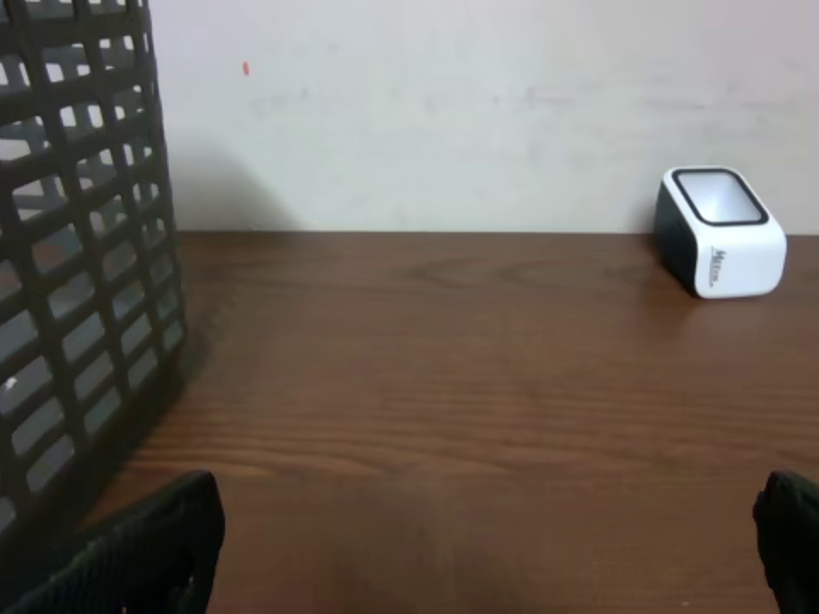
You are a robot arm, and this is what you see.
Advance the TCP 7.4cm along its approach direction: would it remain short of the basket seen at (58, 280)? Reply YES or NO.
YES
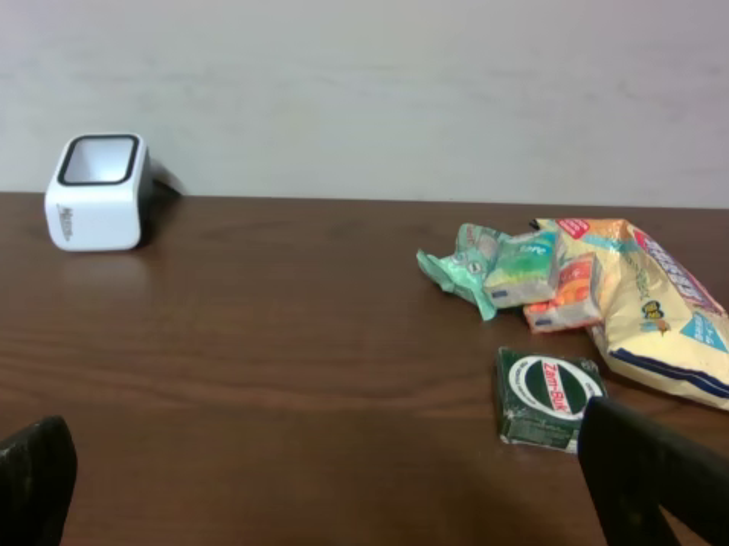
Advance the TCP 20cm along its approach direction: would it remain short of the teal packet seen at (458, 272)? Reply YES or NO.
YES
